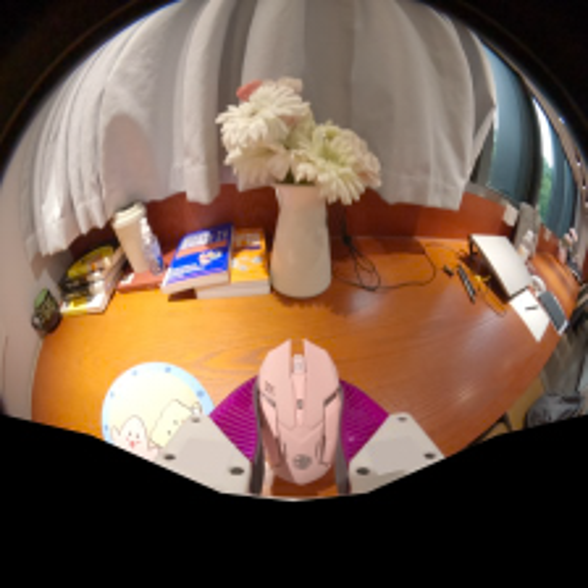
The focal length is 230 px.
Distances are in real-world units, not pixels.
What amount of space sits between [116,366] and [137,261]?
0.256 metres

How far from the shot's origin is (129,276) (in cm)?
45.6

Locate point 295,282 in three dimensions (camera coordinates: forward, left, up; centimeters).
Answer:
(42.5, -0.1, 2.1)

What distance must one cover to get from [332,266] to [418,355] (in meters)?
0.279

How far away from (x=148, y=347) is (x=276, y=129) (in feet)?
1.303

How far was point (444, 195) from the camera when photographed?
44.1 cm

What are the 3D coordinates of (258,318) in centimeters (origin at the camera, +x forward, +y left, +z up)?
(40.6, 6.4, -4.6)

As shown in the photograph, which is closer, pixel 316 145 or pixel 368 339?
pixel 316 145

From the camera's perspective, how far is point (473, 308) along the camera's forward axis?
0.430 metres

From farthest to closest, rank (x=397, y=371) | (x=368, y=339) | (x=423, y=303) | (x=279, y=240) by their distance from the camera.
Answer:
(x=423, y=303)
(x=279, y=240)
(x=368, y=339)
(x=397, y=371)

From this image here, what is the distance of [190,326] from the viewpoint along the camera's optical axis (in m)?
0.385

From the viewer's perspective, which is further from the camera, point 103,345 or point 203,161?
point 103,345

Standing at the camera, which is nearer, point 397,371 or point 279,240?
point 397,371

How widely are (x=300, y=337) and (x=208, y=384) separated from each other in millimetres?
168

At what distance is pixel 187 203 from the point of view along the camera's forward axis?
0.498 m

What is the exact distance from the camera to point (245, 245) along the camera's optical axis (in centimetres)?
51.5

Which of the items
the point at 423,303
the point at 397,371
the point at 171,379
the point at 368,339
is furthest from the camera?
the point at 423,303

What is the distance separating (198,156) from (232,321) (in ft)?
0.968

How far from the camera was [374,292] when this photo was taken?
1.523ft

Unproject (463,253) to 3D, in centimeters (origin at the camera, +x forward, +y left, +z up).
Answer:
(62.5, -58.2, 13.8)

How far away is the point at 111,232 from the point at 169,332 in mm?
387

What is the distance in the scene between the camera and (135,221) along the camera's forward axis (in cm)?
38.1

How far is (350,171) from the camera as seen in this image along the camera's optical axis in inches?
9.93
